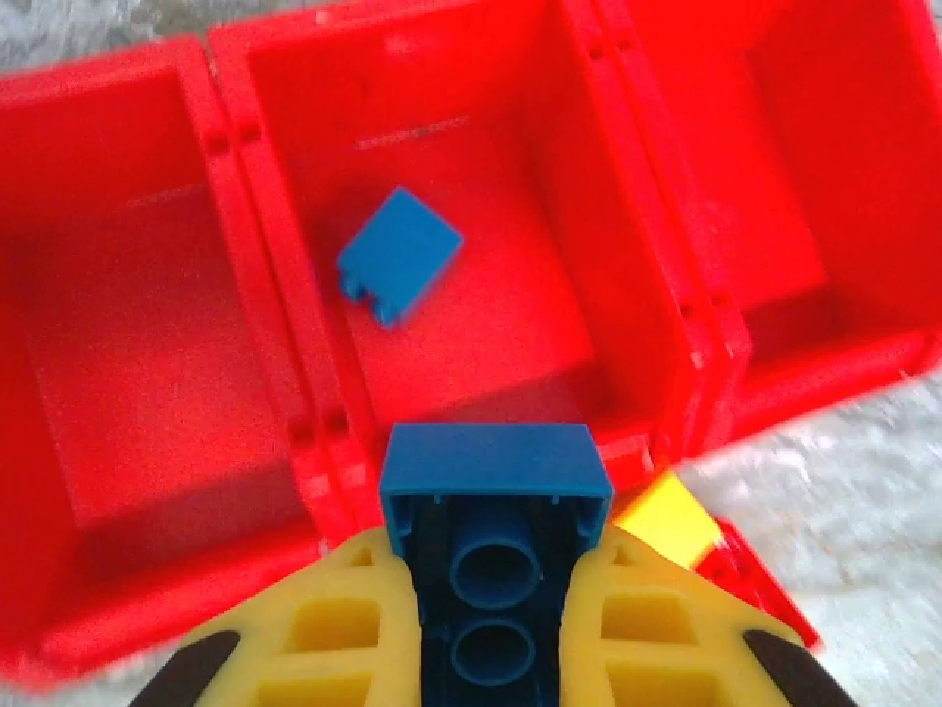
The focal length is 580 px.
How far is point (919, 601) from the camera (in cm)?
26.4
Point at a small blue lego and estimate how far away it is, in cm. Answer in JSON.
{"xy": [404, 249], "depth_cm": 21.4}
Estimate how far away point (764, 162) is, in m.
0.272
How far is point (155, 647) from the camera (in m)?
0.193
